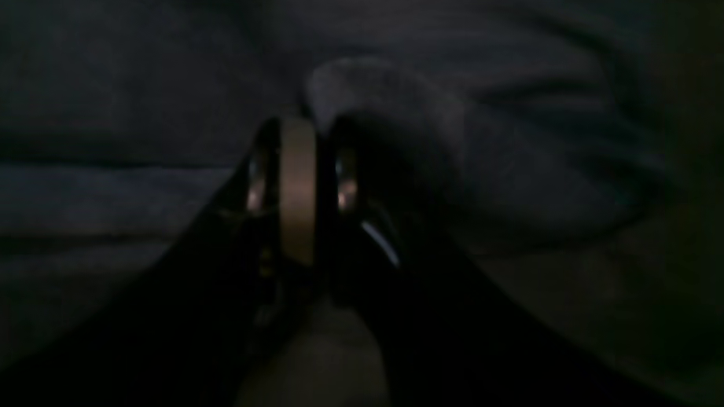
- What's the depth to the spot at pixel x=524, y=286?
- 14.0 cm
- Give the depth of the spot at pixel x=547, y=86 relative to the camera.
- 12.8 cm
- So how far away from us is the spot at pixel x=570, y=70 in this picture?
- 12.7 cm
